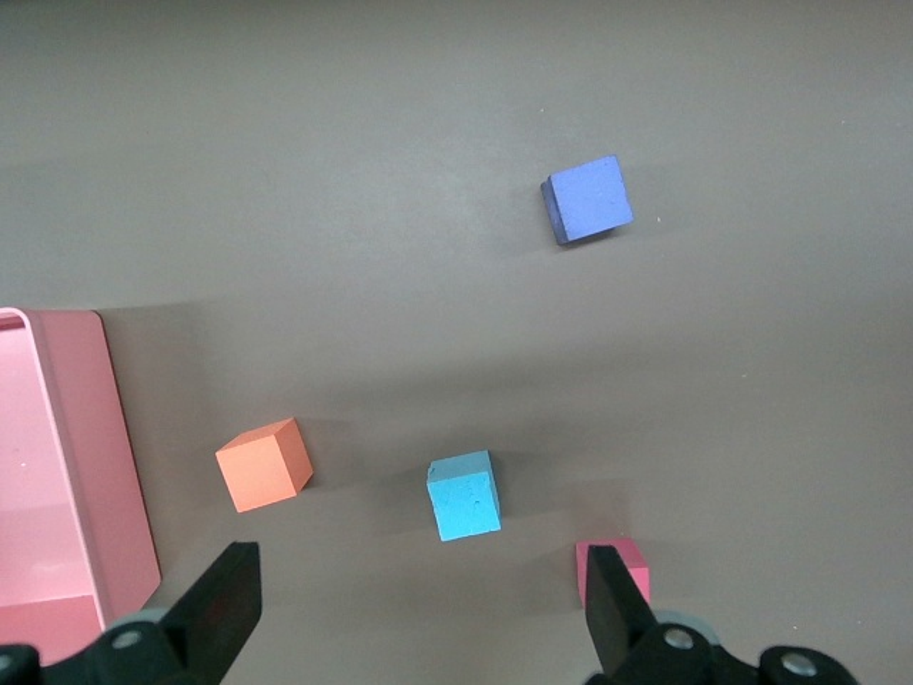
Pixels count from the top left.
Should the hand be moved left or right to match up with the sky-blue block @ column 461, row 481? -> right
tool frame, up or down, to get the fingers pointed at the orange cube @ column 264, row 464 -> down
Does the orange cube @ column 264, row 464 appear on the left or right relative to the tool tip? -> left
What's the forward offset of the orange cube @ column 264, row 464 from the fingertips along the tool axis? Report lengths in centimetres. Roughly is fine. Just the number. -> 34
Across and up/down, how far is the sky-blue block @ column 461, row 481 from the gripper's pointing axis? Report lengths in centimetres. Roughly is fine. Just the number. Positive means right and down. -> [1, 9]
